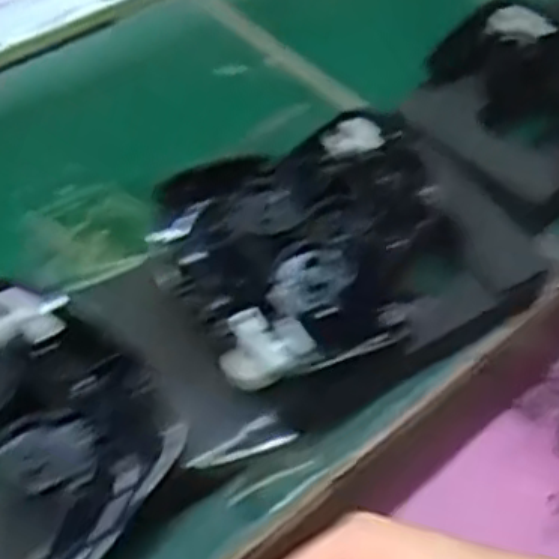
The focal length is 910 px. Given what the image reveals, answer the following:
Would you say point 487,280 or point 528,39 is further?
point 528,39

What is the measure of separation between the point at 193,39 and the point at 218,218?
23.5 cm

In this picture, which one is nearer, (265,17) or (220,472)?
(220,472)

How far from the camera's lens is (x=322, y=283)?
46.9 centimetres

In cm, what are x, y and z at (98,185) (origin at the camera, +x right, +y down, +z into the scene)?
(-11.7, -6.1, 59.7)

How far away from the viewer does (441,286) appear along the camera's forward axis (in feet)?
1.685

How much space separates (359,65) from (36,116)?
42.7 centimetres

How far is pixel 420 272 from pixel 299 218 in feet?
0.251

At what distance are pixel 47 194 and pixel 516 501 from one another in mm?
347

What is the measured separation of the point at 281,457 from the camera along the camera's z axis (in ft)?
1.510

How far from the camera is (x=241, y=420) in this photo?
18.09 inches

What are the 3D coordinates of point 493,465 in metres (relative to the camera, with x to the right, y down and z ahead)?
(0.131, 0.113, 0.562)

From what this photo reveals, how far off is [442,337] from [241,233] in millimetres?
119

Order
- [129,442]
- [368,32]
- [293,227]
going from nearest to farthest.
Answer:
1. [129,442]
2. [293,227]
3. [368,32]

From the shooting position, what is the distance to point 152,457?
43.5cm

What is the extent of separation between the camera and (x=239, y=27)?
2.242ft

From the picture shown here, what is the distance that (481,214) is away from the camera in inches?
20.75

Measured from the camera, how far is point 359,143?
53.6cm

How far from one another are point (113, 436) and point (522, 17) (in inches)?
15.45

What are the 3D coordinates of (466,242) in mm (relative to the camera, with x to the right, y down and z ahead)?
(109, -21, 523)

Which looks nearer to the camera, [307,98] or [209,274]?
[209,274]

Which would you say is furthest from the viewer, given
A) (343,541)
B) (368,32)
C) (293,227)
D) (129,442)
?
(368,32)

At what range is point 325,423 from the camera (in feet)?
1.534
